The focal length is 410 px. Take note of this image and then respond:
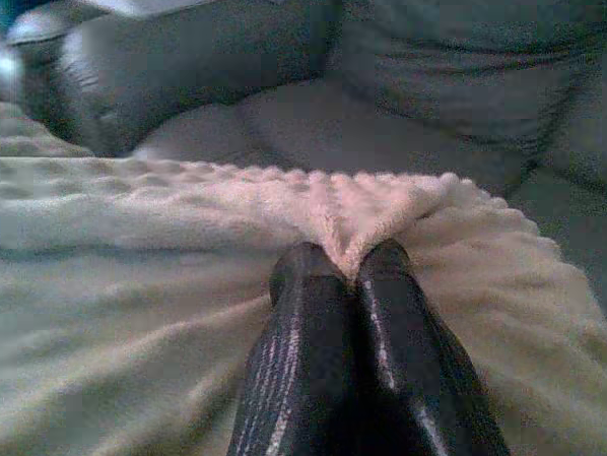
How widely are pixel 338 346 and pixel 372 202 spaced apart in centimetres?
6.6

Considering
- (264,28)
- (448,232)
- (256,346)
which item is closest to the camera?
(256,346)

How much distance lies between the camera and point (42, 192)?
4.69 inches

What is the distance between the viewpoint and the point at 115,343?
9.1 cm

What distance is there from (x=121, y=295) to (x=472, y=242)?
10.2cm

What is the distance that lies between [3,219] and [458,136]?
2.671 ft

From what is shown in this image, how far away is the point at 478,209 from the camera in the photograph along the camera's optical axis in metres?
0.14

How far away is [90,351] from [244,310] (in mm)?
34

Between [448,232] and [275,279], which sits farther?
[448,232]

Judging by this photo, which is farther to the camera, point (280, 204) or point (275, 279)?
point (280, 204)

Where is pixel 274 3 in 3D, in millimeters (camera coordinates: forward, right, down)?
(874, -61, -474)

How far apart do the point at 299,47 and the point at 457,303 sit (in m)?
0.88

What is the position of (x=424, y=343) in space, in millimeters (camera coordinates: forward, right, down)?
(61, 18, 17)

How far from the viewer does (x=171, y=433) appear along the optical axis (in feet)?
0.25

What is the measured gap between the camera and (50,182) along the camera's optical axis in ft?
0.41

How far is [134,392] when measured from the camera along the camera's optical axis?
78mm

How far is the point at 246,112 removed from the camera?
0.80 m

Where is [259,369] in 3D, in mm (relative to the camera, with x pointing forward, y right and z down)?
(62, -7, 21)

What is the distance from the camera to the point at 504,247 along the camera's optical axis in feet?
0.43

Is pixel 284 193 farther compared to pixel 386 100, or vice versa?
pixel 386 100

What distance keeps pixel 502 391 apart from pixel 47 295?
102 millimetres

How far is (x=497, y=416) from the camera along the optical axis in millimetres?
81

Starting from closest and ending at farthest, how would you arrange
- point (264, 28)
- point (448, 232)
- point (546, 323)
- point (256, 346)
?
point (256, 346)
point (546, 323)
point (448, 232)
point (264, 28)
